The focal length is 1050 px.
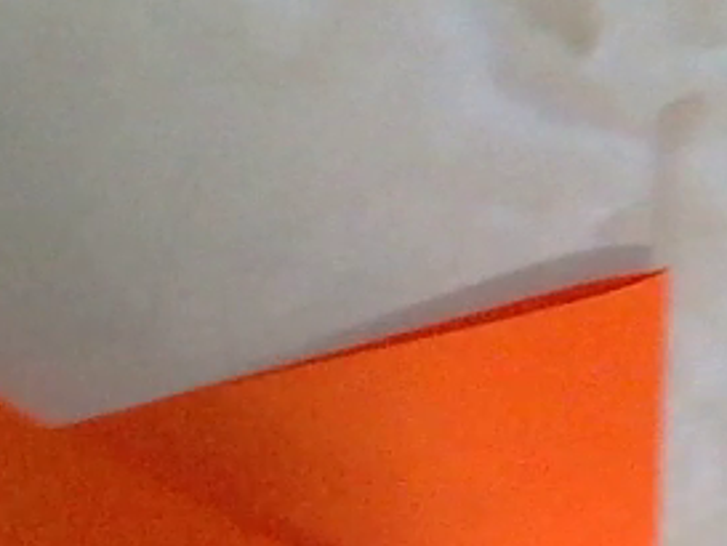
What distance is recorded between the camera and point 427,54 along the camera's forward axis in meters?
0.091

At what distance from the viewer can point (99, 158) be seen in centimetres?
7.5

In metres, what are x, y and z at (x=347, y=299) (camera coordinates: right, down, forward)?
(-0.001, 0.002, 0.090)

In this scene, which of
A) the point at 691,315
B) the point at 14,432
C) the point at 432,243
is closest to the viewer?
the point at 14,432

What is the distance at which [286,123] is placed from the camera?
8.4 centimetres

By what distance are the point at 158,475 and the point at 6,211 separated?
0.023 m

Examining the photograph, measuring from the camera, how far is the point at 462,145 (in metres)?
0.094

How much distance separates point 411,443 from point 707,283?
4.4 centimetres

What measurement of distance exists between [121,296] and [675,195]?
6.2 centimetres

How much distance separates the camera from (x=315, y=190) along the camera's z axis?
8.6 centimetres

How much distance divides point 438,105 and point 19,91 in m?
0.036

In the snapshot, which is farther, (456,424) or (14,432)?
(456,424)

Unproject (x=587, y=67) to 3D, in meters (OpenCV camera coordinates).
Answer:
(0.021, -0.019, 0.102)

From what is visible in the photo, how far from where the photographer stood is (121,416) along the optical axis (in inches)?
3.09

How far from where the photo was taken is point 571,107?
0.102m

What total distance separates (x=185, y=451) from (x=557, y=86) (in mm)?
48

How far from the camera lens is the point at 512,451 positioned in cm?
10.2

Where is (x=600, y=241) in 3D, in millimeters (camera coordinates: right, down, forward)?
(24, -3, 107)

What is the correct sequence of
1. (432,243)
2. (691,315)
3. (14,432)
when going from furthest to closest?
(691,315) → (432,243) → (14,432)

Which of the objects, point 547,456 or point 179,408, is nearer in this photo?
point 179,408

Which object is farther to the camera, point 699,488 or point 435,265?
point 699,488

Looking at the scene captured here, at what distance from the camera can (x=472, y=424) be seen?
0.323ft
